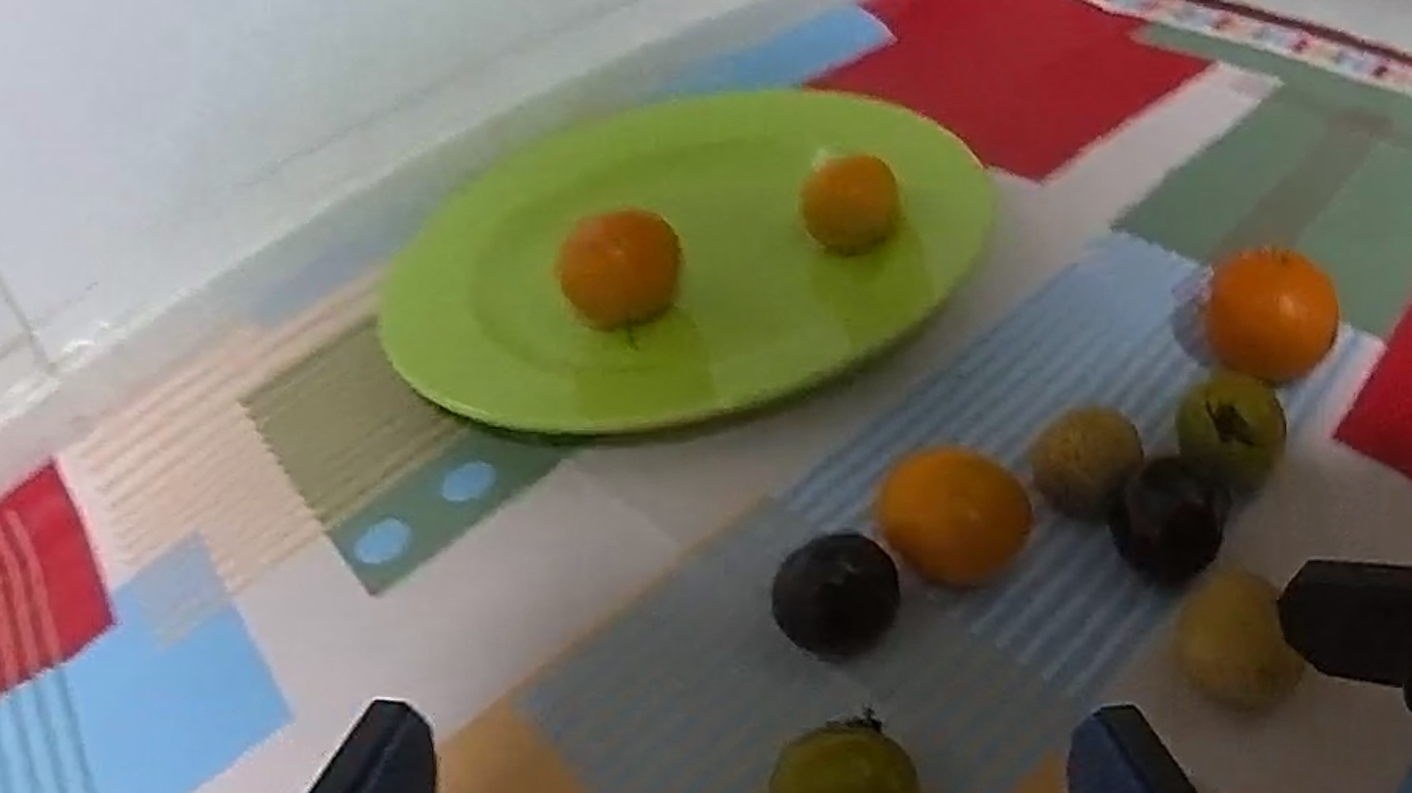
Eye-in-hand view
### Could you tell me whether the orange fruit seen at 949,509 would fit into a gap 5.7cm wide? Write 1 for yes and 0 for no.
1

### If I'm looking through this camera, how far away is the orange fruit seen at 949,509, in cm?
Approximately 20.6cm.

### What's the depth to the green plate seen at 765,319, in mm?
Approximately 303mm.

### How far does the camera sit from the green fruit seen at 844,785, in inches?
Approximately 6.5in.

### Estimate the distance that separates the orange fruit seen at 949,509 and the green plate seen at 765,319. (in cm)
Approximately 11.7cm.

